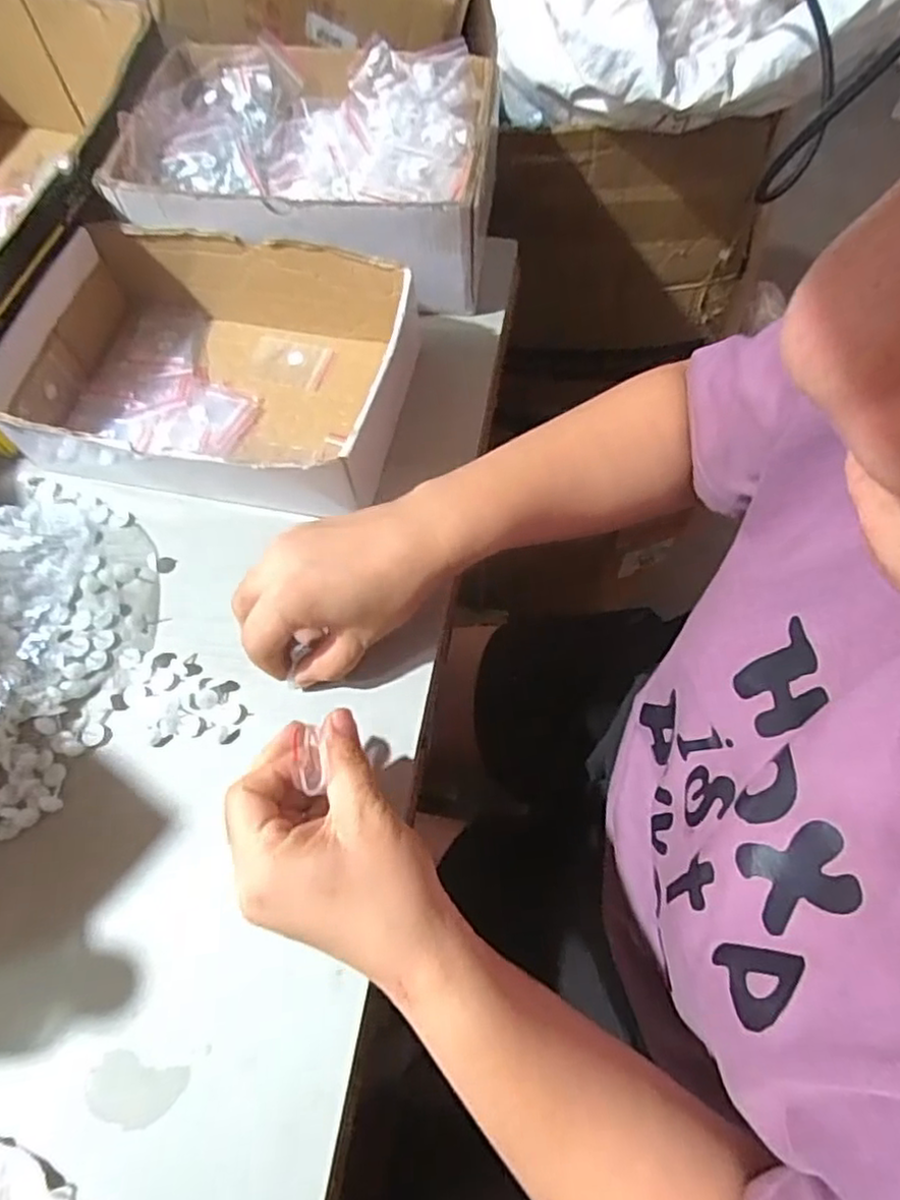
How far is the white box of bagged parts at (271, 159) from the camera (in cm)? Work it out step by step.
Opposite edges: (132, 106), (489, 209)
Real size: about 28.0 cm
Size in pixels = sqrt((489 - 132)^2 + (209 - 106)^2) = 372 px
Focal length: about 670 px
Distance = focal length * real size / size in pixels = 670 * 28.0 / 372 = 50.4 cm
